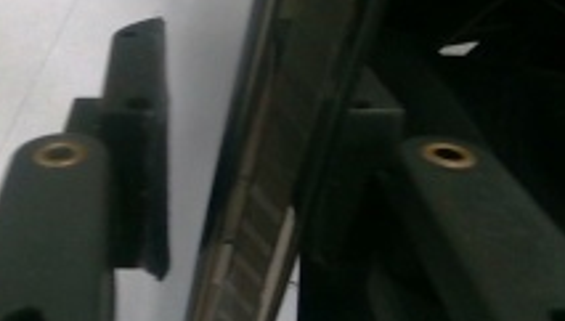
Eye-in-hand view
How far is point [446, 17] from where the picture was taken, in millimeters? 395 millimeters
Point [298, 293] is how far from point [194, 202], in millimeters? 47 millimeters
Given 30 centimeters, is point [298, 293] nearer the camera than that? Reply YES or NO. YES
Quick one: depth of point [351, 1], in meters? 0.068 meters
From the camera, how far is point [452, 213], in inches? 2.8 inches
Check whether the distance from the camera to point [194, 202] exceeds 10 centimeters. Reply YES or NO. YES
